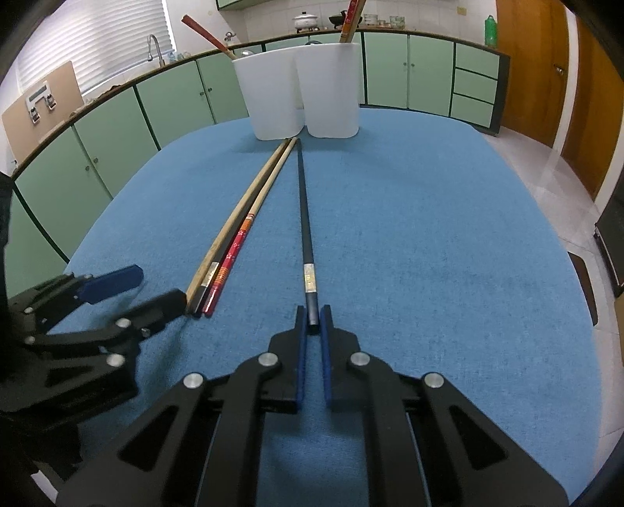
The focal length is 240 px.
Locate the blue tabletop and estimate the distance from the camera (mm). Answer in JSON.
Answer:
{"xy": [448, 233], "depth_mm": 157}

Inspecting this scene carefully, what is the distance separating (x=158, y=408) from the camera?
4.8 centimetres

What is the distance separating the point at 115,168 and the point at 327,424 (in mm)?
1514

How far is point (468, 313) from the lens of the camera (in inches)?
4.60

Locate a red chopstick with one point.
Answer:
[203,31]

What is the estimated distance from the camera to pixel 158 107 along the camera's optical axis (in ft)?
3.39

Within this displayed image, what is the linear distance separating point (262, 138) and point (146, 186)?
18.6 centimetres

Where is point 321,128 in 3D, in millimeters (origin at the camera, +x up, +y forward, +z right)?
(157, 269, 12)

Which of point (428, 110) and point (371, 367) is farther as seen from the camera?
point (428, 110)

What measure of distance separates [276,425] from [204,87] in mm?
1871

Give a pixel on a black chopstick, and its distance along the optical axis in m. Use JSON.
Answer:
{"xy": [303, 218], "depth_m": 0.178}

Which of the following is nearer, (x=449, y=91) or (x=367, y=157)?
(x=367, y=157)

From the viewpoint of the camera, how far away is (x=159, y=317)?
106 mm

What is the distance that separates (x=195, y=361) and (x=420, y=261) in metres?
0.15

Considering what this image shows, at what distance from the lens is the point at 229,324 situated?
5.28 inches

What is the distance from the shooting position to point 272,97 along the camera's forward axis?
243mm

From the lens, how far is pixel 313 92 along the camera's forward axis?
230 mm

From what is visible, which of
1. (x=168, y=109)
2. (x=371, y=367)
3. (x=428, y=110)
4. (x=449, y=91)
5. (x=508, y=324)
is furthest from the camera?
(x=428, y=110)

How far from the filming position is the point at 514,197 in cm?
17.6

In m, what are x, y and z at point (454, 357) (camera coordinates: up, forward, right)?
(-0.055, 0.103, 0.076)
